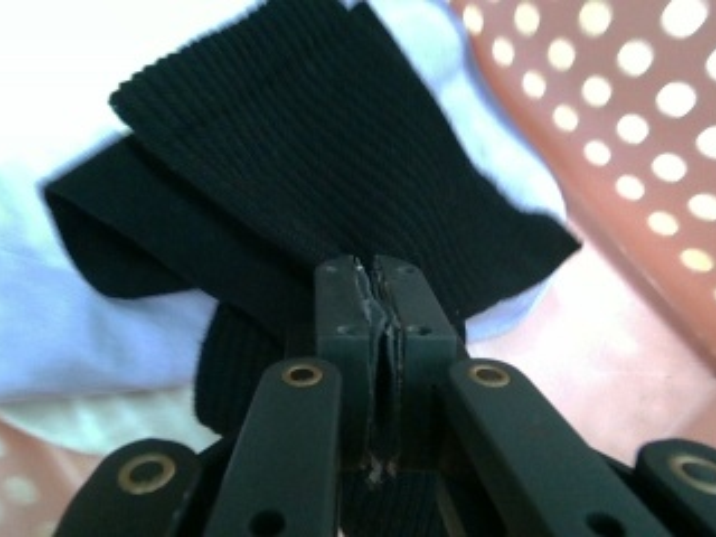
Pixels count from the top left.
> Tell me which of the black ribbed cloth at column 296, row 144 and the spot at pixel column 477, row 354 sits nearer to the lens.
black ribbed cloth at column 296, row 144
> I want the one farther from the camera, the spot at pixel column 12, row 61 or the spot at pixel column 638, row 70.
spot at pixel column 12, row 61
> How far is the spot at pixel column 712, row 128 from where the picture was taken (cm)?
12.9
> The spot at pixel column 206, row 267 nearer to the lens than the spot at pixel column 388, row 428? Write 1 for yes and 0 for no.
0
